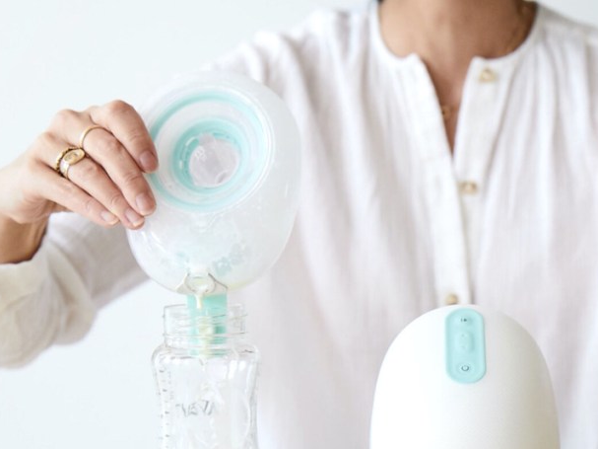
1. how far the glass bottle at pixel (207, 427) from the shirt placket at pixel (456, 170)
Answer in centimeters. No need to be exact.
~43 cm.
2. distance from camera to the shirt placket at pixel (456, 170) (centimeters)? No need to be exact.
~118 cm.
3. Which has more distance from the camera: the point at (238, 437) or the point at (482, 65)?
The point at (482, 65).
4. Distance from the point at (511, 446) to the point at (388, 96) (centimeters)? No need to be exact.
~50 cm.
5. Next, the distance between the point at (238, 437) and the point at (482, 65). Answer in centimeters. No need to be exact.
~47 cm.
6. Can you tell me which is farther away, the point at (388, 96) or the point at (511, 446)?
The point at (388, 96).
